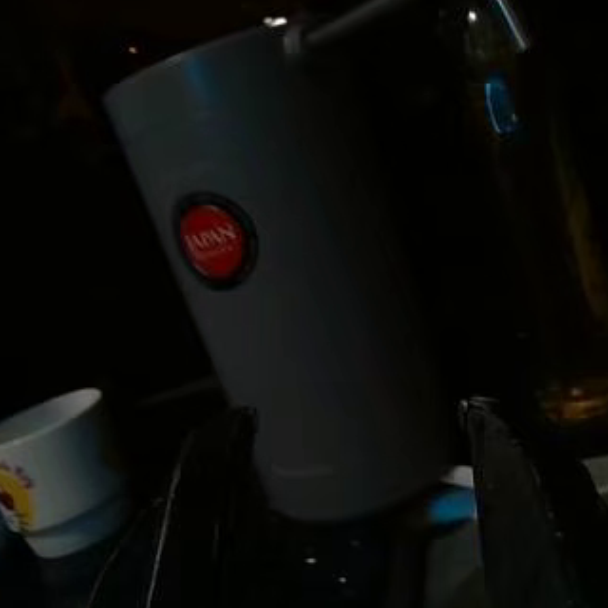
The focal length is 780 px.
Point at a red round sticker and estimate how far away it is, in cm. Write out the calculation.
Pixel: (211, 232)
Edge pixels: (213, 204), (213, 280)
Size in pixels = 280 - 204 = 76 px
True size ~ 3.7 cm
Distance from the camera = focal length * true size / size in pixels = 780 * 3.7 / 76 = 38.0 cm
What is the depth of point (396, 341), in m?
0.389
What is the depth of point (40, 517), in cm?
47.7
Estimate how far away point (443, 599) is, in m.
0.366
